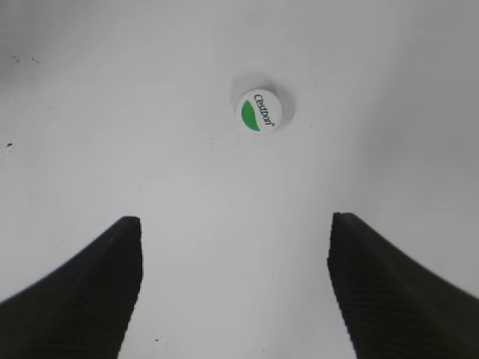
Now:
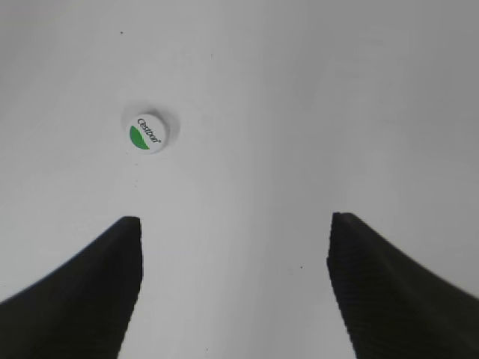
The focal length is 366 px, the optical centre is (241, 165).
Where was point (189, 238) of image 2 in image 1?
[274, 234]
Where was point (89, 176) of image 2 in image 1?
[181, 144]
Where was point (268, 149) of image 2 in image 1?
[389, 157]
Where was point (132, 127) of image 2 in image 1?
[247, 102]
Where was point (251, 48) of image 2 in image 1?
[406, 36]
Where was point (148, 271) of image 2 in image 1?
[221, 259]
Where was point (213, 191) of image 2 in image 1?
[314, 190]
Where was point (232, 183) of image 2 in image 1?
[337, 186]
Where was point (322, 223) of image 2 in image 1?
[425, 250]
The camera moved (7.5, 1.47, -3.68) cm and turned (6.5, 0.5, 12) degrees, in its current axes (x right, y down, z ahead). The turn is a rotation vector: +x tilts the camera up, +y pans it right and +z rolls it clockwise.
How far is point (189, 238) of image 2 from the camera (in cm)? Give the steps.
Same point in image 1: (274, 234)
Lens distortion: small
With the camera's turn undone = (274, 234) rotated by (-6.5, -0.5, -12) degrees = (290, 269)
Parallax in x = 290 - 189 = 101 px
Pixels from centre = 290 - 241 = 49 px
Depth = (focal length × move right - pixels from centre × move ahead) / parallax = (366 × 7.5 - 49 × (-3.68)) / 101 = (2745 - (-180.32)) / 101 = 2925.32 / 101 = 29.0 cm
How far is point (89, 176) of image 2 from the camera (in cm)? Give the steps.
Same point in image 1: (181, 144)
Lens distortion: small
With the camera's turn undone = (181, 144) rotated by (-6.5, -0.5, -12) degrees = (179, 199)
Parallax in x = 179 - 89 = 90 px
Pixels from centre = 179 - 241 = -62 px
Depth = (focal length × move right - pixels from centre × move ahead) / parallax = (366 × 7.5 - (-62) × (-3.68)) / 90 = (2745 - 228.16) / 90 = 2516.84 / 90 = 28.0 cm
